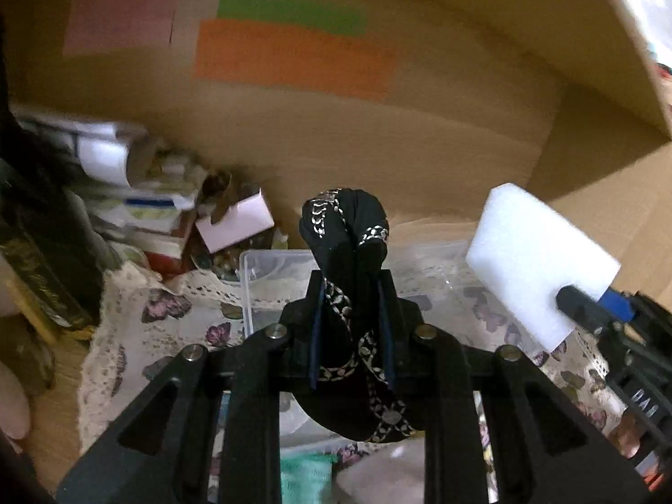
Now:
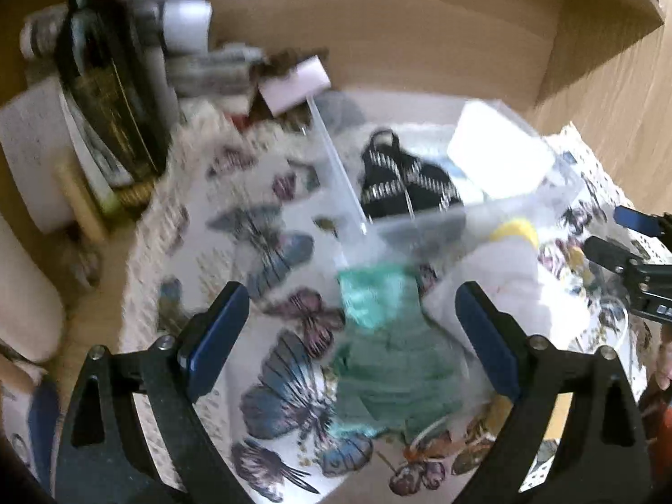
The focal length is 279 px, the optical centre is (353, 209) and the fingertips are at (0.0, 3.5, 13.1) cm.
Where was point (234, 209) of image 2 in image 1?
[167, 357]
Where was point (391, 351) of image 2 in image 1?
out of view
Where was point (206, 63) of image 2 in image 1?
[131, 204]
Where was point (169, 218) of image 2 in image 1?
[109, 357]
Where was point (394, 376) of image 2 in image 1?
out of view
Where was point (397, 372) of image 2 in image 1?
out of view
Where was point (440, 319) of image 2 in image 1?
[351, 494]
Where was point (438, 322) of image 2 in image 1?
[349, 495]
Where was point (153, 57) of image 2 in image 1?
[73, 199]
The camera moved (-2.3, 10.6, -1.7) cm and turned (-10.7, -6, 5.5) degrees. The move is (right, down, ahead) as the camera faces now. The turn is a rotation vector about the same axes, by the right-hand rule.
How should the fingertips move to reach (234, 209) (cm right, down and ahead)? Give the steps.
In image 1: (167, 357)
Lens distortion: too large to triangulate
Estimated depth ~ 23.6 cm
Right of the camera ~ -10.8 cm
Down from the camera ~ -0.1 cm
Offset = (right, down, depth) - fingertips = (-10.8, -0.1, 23.6) - (0.0, 3.5, 13.1) = (-10.8, -3.6, 10.5) cm
Would the fingertips close on that exact spot? no
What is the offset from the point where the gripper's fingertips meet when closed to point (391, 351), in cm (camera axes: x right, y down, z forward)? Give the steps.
In image 1: out of view, so can't triangulate
Estimated depth ~ 15.9 cm
Right of the camera ~ 2.4 cm
Down from the camera ~ 8.9 cm
Offset = (right, down, depth) - fingertips = (2.4, 8.9, 15.9) - (0.0, 3.5, 13.1) = (2.4, 5.4, 2.8) cm
Would the fingertips close on that exact spot? no
